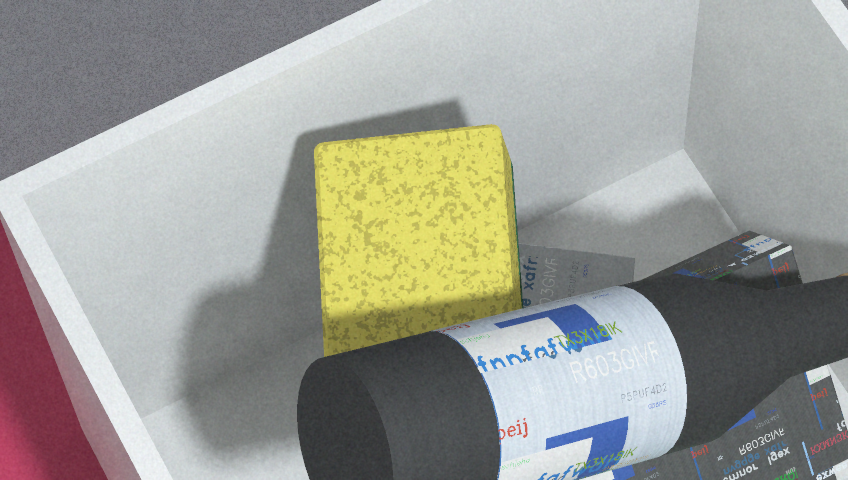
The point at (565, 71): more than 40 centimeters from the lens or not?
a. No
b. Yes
b. Yes
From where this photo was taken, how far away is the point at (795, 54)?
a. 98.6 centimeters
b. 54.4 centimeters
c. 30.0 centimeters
a. 98.6 centimeters
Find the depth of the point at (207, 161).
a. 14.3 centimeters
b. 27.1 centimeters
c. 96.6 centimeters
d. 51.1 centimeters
c. 96.6 centimeters
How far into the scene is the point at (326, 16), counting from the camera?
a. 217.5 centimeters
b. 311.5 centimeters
a. 217.5 centimeters
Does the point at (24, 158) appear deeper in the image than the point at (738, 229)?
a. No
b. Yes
b. Yes
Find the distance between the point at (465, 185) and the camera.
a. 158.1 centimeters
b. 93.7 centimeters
b. 93.7 centimeters
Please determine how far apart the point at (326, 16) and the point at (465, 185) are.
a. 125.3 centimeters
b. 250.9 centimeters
a. 125.3 centimeters
